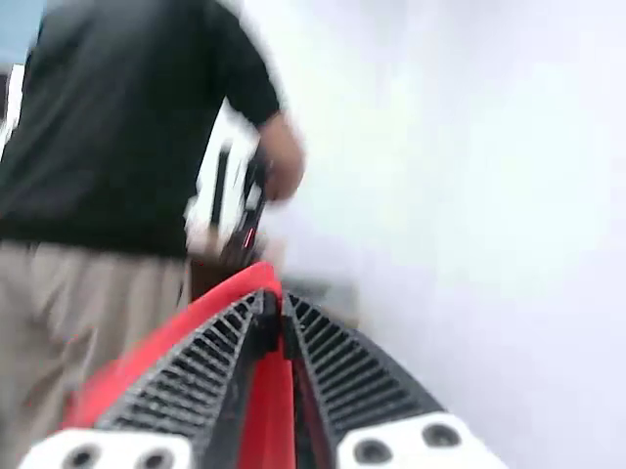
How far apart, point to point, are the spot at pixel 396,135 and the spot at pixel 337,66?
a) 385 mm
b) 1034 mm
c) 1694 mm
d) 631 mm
a
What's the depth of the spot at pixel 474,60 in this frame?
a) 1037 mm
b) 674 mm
a
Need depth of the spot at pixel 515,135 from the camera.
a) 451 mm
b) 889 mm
b
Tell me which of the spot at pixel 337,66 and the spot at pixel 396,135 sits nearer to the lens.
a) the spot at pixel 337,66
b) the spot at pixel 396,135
b
